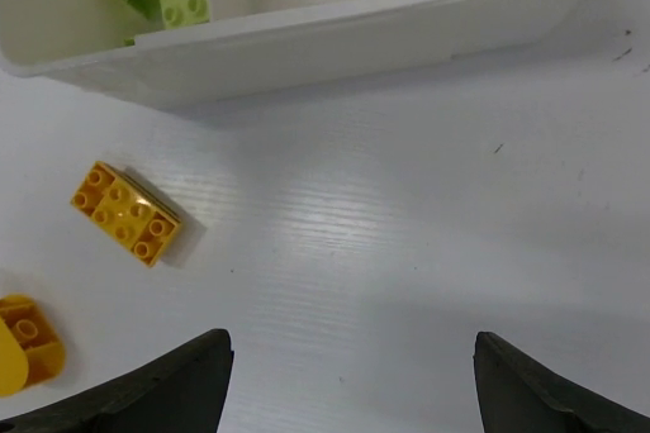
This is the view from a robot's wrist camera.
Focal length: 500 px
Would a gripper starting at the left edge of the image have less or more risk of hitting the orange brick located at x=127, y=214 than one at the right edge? more
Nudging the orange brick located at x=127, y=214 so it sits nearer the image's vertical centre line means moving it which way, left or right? right
